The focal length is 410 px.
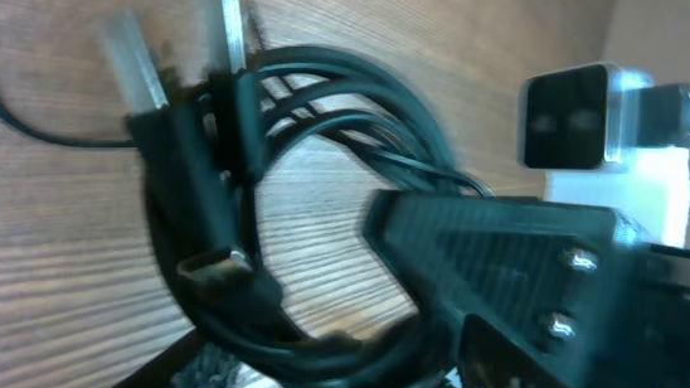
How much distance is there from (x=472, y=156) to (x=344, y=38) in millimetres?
247

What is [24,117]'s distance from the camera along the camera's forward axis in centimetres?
15.6

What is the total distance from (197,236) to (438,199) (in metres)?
0.06

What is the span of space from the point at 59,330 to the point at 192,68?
133mm

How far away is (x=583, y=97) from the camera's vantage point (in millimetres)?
150

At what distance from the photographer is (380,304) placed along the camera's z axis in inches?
15.24

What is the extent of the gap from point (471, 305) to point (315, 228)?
0.19m

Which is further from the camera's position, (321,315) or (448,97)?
(448,97)

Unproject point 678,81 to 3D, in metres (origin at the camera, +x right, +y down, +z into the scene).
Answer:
(0.611, -0.207, 0.720)

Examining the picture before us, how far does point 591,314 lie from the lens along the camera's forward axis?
0.397ft

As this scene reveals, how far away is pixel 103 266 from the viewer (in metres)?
0.19

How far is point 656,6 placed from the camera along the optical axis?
73.3 centimetres

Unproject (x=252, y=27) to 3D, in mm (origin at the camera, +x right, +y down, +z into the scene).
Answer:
(-49, -88, 215)

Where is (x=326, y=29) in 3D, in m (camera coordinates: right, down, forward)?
(-0.011, -0.103, 0.253)

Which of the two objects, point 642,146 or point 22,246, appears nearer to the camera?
point 642,146

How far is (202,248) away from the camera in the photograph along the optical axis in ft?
0.27

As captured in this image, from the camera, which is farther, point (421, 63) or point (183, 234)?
point (421, 63)

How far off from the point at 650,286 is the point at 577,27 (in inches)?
25.20

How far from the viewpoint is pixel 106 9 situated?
165mm

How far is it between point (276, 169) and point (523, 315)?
17.2cm

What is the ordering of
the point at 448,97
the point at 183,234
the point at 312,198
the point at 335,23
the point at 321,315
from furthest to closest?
the point at 448,97, the point at 321,315, the point at 312,198, the point at 335,23, the point at 183,234

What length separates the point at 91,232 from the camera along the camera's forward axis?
0.601 feet

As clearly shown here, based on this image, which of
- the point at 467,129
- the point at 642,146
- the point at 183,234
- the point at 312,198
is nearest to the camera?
the point at 183,234
